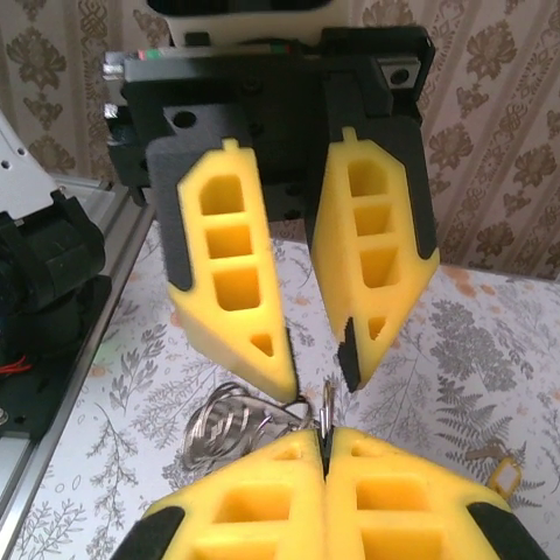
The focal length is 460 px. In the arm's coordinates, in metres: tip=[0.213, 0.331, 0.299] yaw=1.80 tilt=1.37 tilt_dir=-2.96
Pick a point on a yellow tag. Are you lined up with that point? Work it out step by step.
Yellow tag: pixel (505, 478)
Going straight down, the gripper lands: below the image
Gap right in the image ≈ 0.251 m
Gap up in the image ≈ 0.175 m
Image right, in the arm's axes = (cos(yaw), sin(yaw)) = (cos(1.80), sin(1.80)) = (-0.227, 0.974)
Image up, in the arm's axes = (-sin(yaw), cos(yaw)) = (-0.974, -0.227)
Move = gap right × image right + gap up × image up = 0.251 × (-0.227, 0.974) + 0.175 × (-0.974, -0.227) = (-0.227, 0.205) m
Target = tip + move = (0.213, 0.331) + (-0.227, 0.205) = (-0.014, 0.536) m
Length of the move = √((-0.227)² + 0.205²) = 0.306 m
Lined up (within 0.02 m)? 0.306 ≥ 0.02, so no
